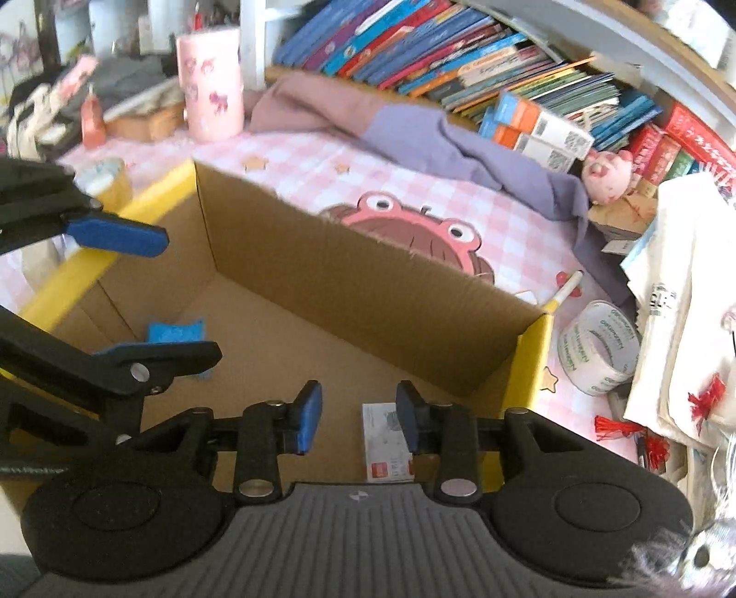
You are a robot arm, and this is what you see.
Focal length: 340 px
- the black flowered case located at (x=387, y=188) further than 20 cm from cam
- I don't see the black flowered case anywhere in the frame.
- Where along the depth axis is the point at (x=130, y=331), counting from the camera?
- 20.6 cm
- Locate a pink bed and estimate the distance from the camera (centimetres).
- I can't answer that: there isn't a pink bed in the photo.
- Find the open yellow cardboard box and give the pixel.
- (x=534, y=364)
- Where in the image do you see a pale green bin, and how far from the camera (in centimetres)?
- I'd need a view that shows the pale green bin, and this one doesn't.
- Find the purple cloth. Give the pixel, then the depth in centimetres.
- (x=414, y=134), 39.0 cm
